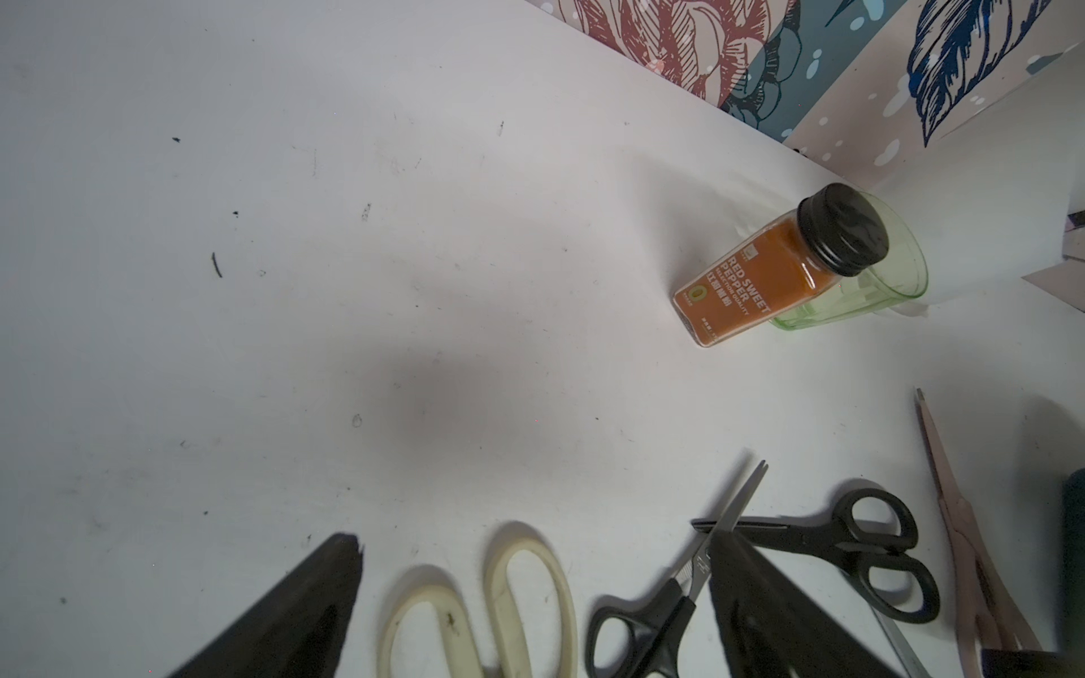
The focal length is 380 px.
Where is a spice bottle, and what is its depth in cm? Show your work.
Location: (819, 243)
Edges: (758, 231), (801, 303)
Apparent size = √((801 − 758)² + (303 − 231)²) = 84 px
Real size ≈ 4.2 cm
Distance = focal length × real size / apparent size = 380 × 4.2 / 84 = 19.0 cm
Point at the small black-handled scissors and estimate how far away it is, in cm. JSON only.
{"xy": [856, 549], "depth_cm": 23.9}
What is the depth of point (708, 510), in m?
0.225
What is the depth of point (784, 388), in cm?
27.9
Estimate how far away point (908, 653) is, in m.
0.238
